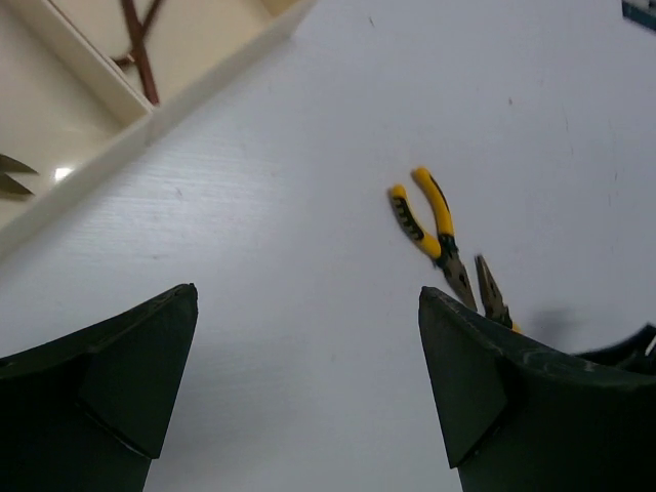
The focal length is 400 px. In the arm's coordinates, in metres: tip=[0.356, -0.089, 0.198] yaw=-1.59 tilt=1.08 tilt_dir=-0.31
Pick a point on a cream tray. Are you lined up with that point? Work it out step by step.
Cream tray: pixel (78, 117)
Going straight down, the gripper lands at: (202, 297)
Offset right in the picture: about -0.091 m
Offset up in the picture: about 0.123 m
Picture right, in the arm's axes = (cos(yaw), sin(yaw)) = (cos(-1.59), sin(-1.59)) = (-0.019, -1.000)
Picture up, in the arm's axes = (-sin(yaw), cos(yaw)) = (1.000, -0.019)
Move = offset right * picture right + offset up * picture up = -0.091 * (-0.019, -1.000) + 0.123 * (1.000, -0.019) = (0.125, 0.089) m
New position = tip + move = (0.356, -0.089) + (0.125, 0.089) = (0.481, 0.000) m
Distance to move = sqrt(0.125^2 + 0.089^2) = 0.153 m
Lined up (within 0.02 m)? 0.153 >= 0.02, so no
